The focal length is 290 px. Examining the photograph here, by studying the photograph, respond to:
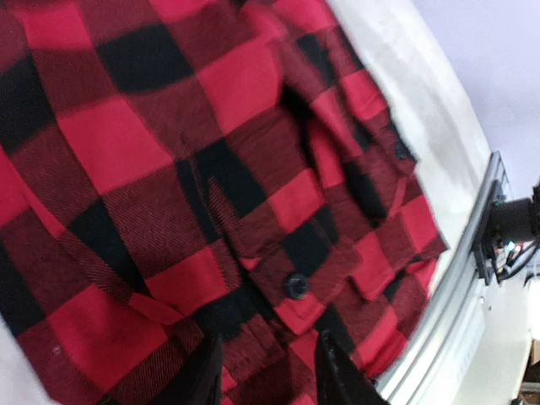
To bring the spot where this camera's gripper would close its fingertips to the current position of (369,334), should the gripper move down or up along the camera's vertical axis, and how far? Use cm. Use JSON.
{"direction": "down", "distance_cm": 3.0}

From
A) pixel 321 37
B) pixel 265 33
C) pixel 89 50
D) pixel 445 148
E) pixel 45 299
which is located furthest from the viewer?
pixel 445 148

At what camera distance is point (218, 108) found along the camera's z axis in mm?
124

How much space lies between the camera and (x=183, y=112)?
0.118 metres

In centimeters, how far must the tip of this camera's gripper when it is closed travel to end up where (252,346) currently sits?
2.3

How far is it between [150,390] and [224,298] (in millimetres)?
52

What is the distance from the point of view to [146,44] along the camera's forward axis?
116 mm

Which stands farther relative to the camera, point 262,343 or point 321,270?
point 321,270

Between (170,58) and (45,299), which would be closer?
(45,299)

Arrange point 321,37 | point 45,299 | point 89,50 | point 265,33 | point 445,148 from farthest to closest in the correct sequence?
point 445,148
point 321,37
point 265,33
point 89,50
point 45,299

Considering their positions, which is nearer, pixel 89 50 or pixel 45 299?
pixel 45 299

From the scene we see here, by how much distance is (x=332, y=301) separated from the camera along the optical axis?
143mm

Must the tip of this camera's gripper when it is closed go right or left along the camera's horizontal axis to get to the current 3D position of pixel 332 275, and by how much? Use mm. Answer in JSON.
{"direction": "right", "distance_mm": 32}

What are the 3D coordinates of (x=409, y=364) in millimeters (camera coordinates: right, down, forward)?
(112, 132, 183)

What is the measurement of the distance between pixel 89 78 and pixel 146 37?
0.036 metres

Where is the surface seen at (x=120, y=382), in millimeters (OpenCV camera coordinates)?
(-57, 72, 86)

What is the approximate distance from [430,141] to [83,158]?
0.971ft

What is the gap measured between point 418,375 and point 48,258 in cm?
26.4

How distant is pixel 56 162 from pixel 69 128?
0.046 feet

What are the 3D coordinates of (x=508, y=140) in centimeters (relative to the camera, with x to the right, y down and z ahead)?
(46.9, -11.3, 41.6)

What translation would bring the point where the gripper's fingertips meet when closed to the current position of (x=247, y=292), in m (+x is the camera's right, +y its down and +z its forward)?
(-0.009, -0.013, 0.025)

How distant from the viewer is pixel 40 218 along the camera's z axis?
8.5 centimetres

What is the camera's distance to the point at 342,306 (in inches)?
5.75

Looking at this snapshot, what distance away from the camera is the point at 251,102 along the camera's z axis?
0.131 m

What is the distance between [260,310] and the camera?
0.393 ft

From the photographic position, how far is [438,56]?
0.365m

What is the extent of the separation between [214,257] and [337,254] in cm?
6.6
